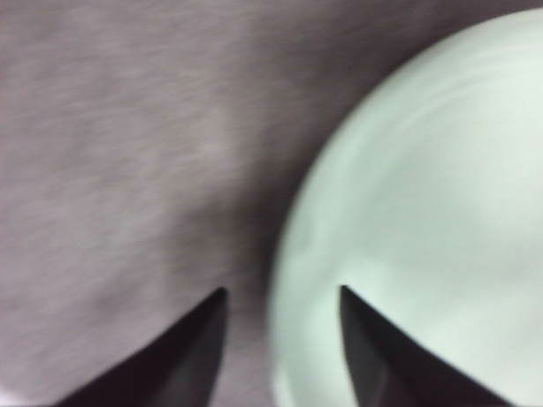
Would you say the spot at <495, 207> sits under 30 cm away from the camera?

Yes

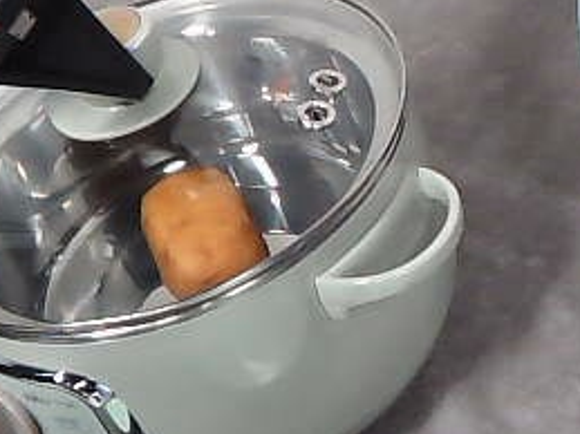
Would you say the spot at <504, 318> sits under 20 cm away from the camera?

No

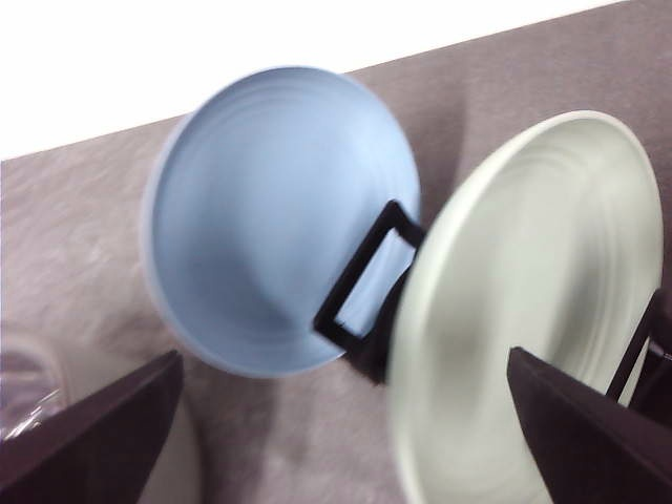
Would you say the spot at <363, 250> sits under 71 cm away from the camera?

Yes

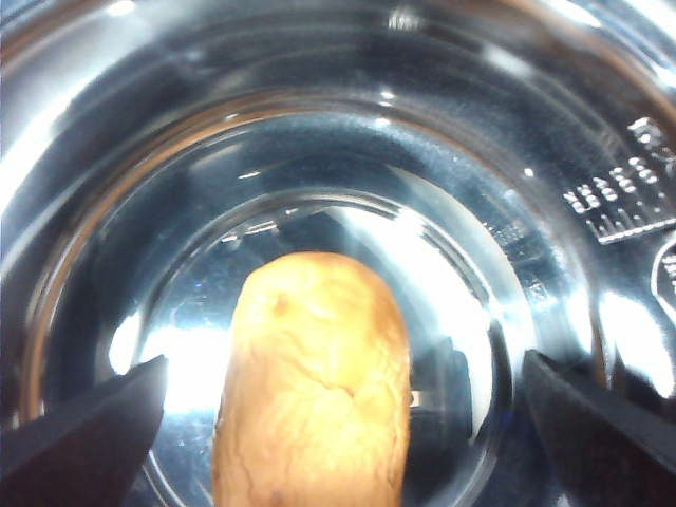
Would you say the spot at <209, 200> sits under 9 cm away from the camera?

No

